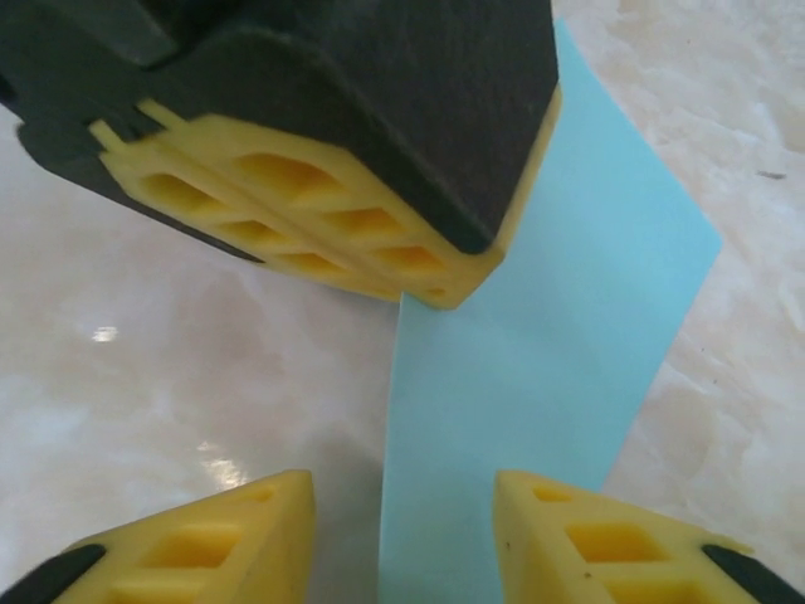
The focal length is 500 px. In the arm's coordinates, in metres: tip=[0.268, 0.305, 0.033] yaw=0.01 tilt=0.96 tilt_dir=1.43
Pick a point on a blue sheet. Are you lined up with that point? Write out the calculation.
Blue sheet: pixel (530, 378)
Spot straight below the gripper: (384, 508)
Error right in the image ≈ 0.040 m
Error up in the image ≈ 0.034 m
Image right, in the arm's axes = (cos(yaw), sin(yaw)) = (cos(0.01), sin(0.01)) = (1.000, 0.010)
Image up, in the arm's axes = (-sin(yaw), cos(yaw)) = (-0.010, 1.000)
Move = error right × image right + error up × image up = 0.040 × (1.000, 0.010) + 0.034 × (-0.010, 1.000) = (0.040, 0.034) m
Goal = tip + move = (0.268, 0.305) + (0.040, 0.034) = (0.308, 0.339) m
Distance to move = √(0.040² + 0.034²) = 0.052 m
Lined up (within 0.02 m)? 0.052 ≥ 0.02, so no
